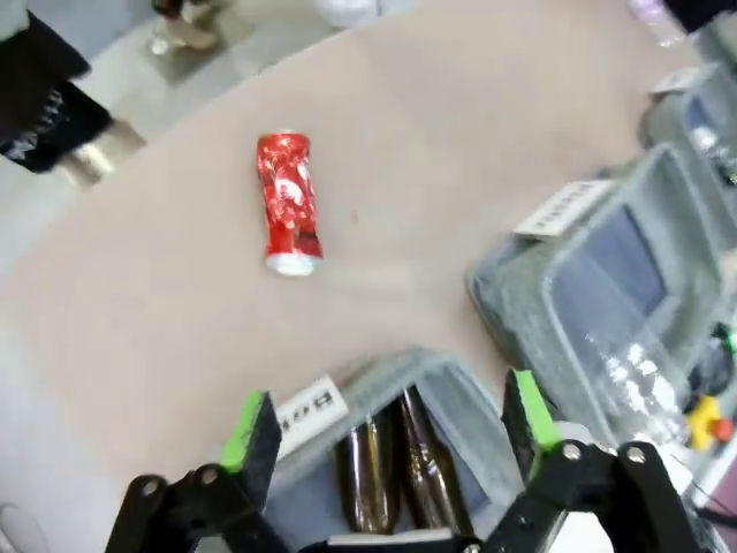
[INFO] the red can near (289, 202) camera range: 13.9 in.
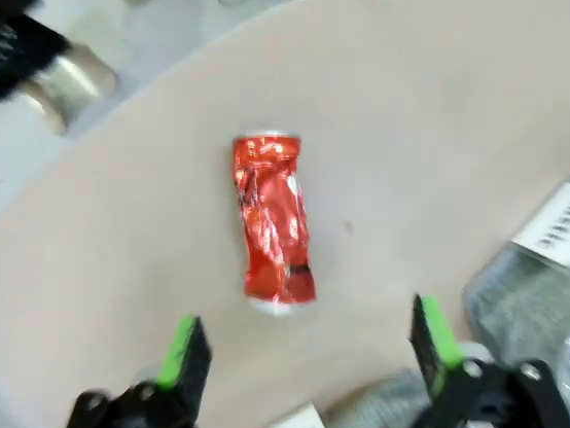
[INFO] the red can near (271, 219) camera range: 9.8 in.
